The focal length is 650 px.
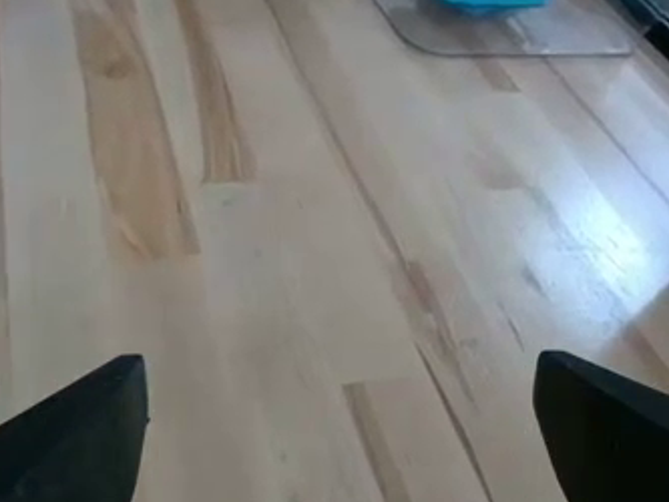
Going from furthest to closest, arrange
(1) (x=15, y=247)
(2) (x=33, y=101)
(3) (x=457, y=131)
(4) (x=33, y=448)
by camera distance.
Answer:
(3) (x=457, y=131) > (2) (x=33, y=101) > (1) (x=15, y=247) > (4) (x=33, y=448)

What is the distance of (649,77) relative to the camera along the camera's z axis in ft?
1.799

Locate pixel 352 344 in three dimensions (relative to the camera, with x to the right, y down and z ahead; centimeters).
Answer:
(0.8, 4.2, 29.4)

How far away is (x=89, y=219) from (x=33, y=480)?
0.257 m

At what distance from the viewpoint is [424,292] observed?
0.328 metres

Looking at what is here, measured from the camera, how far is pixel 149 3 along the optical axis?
442 millimetres

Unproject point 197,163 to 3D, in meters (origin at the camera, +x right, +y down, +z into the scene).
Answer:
(-0.073, -0.046, 0.348)

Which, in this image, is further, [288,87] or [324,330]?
[288,87]

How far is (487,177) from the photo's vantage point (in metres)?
0.404

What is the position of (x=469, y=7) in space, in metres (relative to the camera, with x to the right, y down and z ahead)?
(0.102, -0.186, 0.515)

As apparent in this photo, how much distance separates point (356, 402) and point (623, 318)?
165 mm

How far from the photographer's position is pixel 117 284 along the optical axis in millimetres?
284

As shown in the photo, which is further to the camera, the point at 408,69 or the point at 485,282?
the point at 408,69

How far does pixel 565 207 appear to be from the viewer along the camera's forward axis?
1.322 ft

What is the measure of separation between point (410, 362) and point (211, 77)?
0.219 meters

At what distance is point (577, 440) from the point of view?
95 mm

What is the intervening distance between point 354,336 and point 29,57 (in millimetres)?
250

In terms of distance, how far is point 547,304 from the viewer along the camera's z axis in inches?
13.56

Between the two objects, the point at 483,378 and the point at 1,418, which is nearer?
the point at 1,418

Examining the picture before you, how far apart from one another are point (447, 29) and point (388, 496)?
0.379 meters

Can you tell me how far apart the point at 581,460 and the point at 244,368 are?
193 millimetres

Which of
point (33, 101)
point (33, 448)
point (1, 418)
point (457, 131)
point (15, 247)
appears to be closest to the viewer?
point (33, 448)

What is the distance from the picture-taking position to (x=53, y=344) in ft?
0.840
